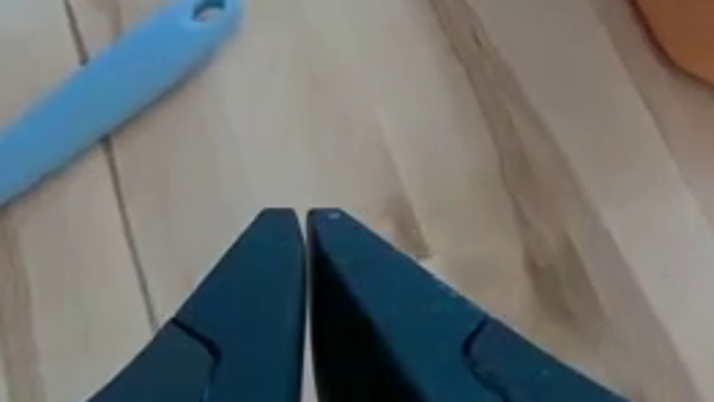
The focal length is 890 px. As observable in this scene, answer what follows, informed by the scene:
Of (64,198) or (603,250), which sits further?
(603,250)

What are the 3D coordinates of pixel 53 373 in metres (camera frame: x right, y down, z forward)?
(-0.087, 0.049, 0.252)

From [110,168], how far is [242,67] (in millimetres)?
55

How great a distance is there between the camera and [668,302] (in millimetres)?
289

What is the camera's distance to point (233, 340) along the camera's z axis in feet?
0.240

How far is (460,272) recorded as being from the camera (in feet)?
0.924

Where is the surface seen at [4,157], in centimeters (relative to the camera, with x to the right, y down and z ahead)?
(-10.8, -1.3, 26.2)

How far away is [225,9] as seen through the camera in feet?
0.936

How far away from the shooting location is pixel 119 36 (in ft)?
0.948

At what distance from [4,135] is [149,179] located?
1.85 inches

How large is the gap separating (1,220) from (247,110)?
84 mm

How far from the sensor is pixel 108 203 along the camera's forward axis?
271mm

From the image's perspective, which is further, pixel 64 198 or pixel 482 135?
pixel 482 135

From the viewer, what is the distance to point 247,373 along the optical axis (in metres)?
0.068

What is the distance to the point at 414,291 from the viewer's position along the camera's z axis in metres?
0.086

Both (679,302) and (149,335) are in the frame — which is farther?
(679,302)

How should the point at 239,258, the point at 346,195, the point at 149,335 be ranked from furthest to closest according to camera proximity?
the point at 346,195, the point at 149,335, the point at 239,258

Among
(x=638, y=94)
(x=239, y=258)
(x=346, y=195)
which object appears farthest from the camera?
(x=638, y=94)

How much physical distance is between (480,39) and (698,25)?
67 mm

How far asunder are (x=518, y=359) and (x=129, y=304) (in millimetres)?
205

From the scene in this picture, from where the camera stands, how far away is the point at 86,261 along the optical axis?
0.264 metres

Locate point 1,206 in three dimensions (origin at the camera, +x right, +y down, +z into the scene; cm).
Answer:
(-10.9, 0.2, 26.5)
